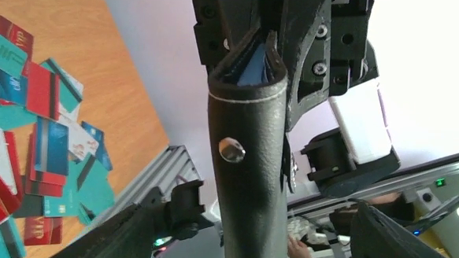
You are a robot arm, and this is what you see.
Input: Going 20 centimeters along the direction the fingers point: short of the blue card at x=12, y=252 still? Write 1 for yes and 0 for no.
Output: 0
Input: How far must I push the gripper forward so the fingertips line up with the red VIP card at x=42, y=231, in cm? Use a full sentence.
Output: The red VIP card at x=42, y=231 lies ahead of the gripper tips, along the gripper axis, by 21.3 centimeters.
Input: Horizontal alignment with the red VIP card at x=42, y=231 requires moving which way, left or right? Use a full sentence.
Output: From the hand's current position, the red VIP card at x=42, y=231 is to the left.
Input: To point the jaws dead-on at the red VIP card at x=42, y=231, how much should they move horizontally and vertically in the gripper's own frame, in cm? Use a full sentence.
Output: The alignment correction needed for the red VIP card at x=42, y=231 in the gripper frame is 27.2 centimeters left and 24.1 centimeters down.
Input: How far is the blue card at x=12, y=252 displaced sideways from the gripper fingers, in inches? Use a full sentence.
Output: With respect to the gripper tips, the lateral displacement of the blue card at x=12, y=252 is 10.9 inches left.
